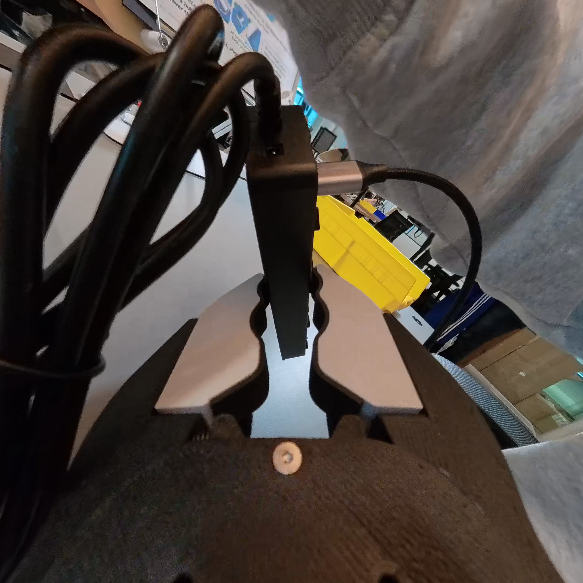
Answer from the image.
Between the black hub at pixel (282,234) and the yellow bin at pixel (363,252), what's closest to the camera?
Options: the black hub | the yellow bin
the black hub
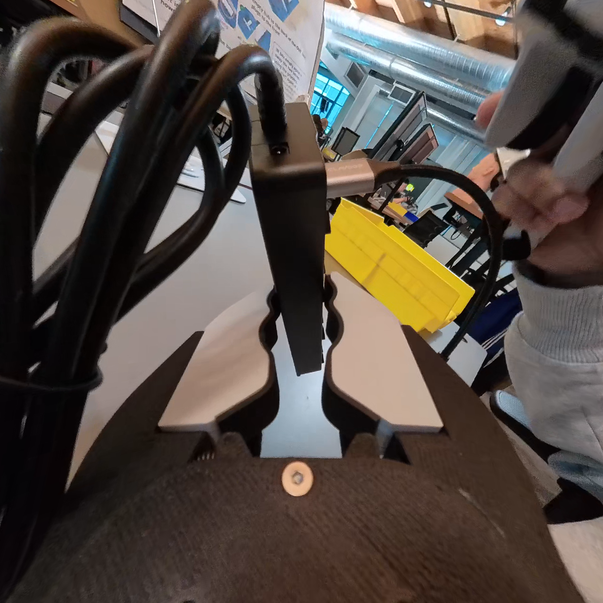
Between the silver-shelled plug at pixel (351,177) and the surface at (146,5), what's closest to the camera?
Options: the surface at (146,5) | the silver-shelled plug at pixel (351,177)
the silver-shelled plug at pixel (351,177)
